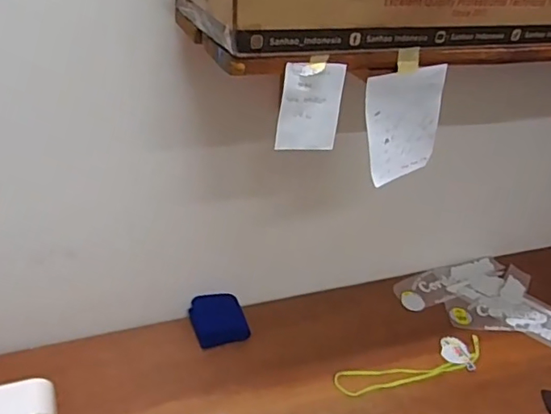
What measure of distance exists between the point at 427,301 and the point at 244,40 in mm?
905

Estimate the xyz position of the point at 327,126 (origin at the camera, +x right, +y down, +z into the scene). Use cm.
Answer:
(6.5, -10.0, 67.0)

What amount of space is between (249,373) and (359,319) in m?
0.278

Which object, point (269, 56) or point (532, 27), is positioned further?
point (532, 27)

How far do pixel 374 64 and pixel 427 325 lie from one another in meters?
0.750

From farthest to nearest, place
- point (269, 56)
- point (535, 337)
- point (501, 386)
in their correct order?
point (535, 337) > point (501, 386) > point (269, 56)

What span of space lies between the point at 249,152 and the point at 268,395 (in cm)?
48.3

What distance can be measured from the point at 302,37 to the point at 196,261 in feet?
2.179

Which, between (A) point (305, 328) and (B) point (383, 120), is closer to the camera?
(B) point (383, 120)

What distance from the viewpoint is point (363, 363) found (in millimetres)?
1097

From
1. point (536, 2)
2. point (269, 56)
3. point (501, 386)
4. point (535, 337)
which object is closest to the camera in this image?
point (269, 56)

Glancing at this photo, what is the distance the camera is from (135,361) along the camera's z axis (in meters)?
1.077

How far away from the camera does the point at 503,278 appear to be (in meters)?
1.359

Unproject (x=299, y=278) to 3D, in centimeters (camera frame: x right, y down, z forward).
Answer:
(5.6, 16.5, 121.0)

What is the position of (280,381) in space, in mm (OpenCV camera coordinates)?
(10, 348, 1050)

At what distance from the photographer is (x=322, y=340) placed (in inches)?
44.09

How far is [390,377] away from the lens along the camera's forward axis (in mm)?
1069

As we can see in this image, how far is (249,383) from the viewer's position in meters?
1.044

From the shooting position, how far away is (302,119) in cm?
65.8

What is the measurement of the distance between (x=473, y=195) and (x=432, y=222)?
0.454 feet

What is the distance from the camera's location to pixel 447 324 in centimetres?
122.2

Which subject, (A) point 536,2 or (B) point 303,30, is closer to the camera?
(B) point 303,30

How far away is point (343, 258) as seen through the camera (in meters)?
1.232
